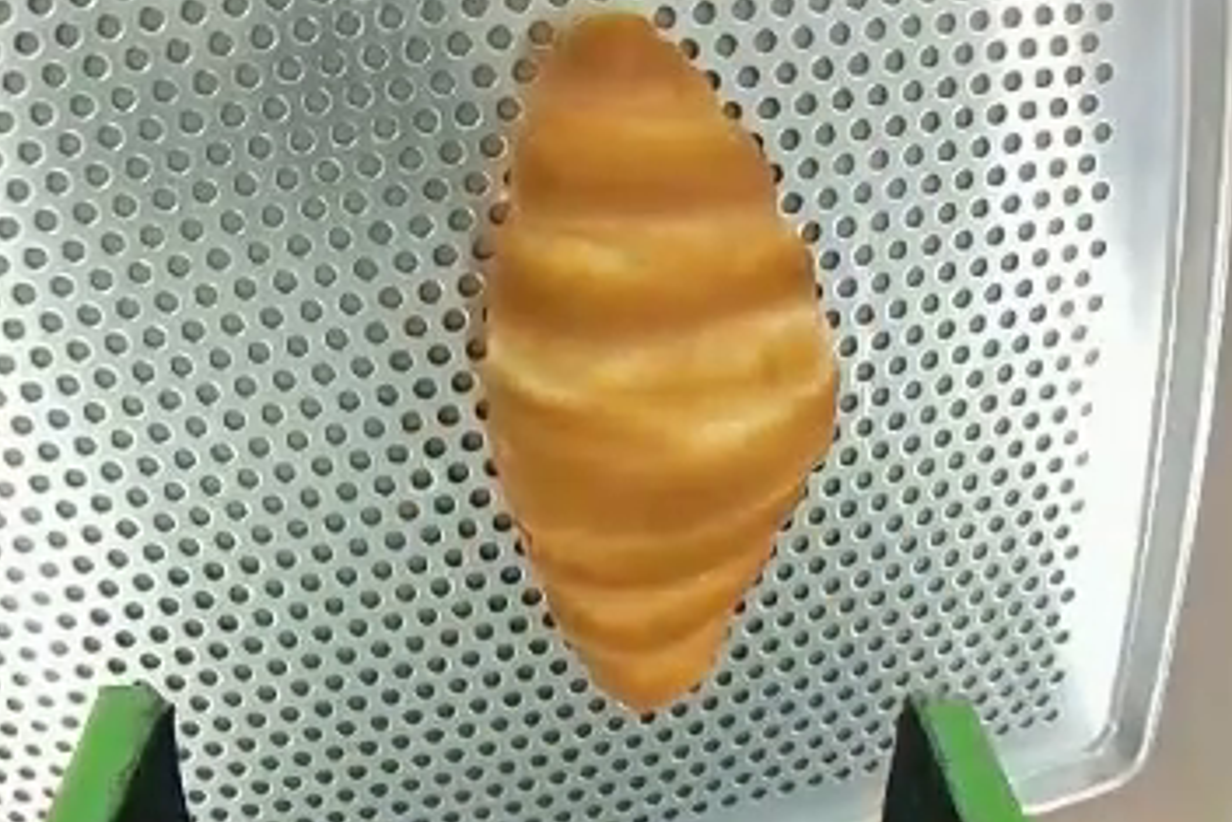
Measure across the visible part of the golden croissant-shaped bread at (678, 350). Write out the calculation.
Real size ≈ 6.6 cm
Edges: (480, 390), (827, 321)
Size in the image = sqrt((827 - 480)^2 + (390 - 321)^2) = 354 px
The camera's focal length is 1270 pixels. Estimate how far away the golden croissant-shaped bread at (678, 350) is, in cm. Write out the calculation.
Depth = focal length * real size / size in the image = 1270 * 6.6 / 354 = 23.7 cm
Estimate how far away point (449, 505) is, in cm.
27.5
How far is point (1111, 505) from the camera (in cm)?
30.6
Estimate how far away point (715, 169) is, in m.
0.221
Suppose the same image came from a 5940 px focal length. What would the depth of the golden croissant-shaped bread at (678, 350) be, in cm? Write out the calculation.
Depth = focal length * real size / size in the image = 5940 * 6.6 / 354 = 110.7 cm
